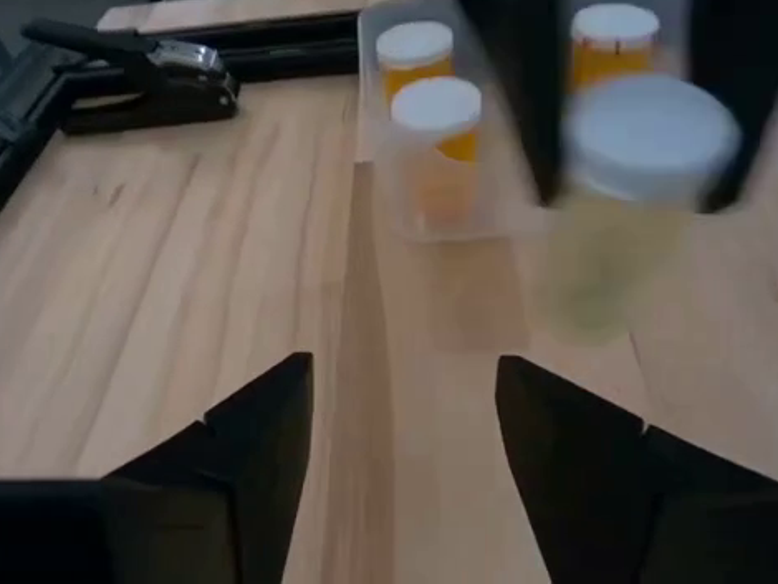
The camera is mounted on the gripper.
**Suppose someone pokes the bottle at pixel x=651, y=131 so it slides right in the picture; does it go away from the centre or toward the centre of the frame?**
away from the centre

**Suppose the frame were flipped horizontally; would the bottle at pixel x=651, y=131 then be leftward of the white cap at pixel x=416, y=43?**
yes

